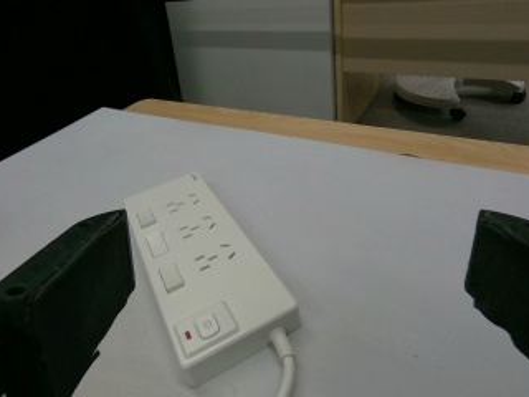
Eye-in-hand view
In reality, the power strip is 0.083 m wide.
Measured point to point, the power strip at (x=200, y=277) and the switch button at (x=205, y=325) are 0.045 m apart.
Given the switch button and the power strip, the farther one from the lens is the power strip.
